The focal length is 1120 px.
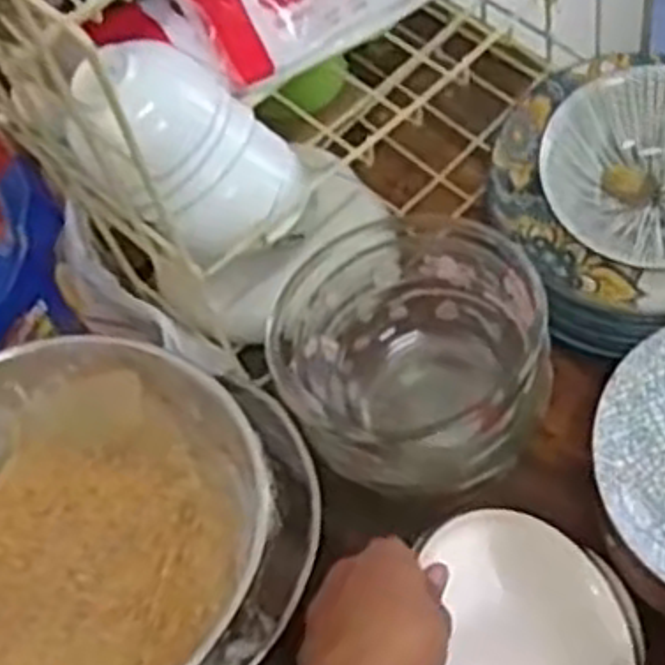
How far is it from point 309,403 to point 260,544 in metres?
0.12

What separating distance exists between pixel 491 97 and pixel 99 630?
1.815 ft

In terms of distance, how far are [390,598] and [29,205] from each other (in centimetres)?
36.6

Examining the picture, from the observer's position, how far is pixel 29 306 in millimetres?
772

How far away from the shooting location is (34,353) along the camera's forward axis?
74.9cm

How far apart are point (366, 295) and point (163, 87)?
8.27 inches

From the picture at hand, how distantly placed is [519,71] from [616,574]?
1.569 feet

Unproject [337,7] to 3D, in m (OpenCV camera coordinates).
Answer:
(0.004, -0.234, 0.804)

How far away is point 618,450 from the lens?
72.5 centimetres

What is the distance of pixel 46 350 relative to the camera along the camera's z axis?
0.75m

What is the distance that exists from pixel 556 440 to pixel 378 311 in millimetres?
167

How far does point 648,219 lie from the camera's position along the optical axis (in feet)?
2.64

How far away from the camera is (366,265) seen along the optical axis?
30.88 inches

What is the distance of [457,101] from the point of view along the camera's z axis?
99.1 centimetres

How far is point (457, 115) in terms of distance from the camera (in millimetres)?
994

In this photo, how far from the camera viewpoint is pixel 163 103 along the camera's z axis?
68.6 centimetres

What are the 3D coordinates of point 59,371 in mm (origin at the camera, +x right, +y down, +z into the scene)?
(-174, 24, 756)

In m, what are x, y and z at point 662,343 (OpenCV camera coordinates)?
(0.224, 0.007, 0.745)
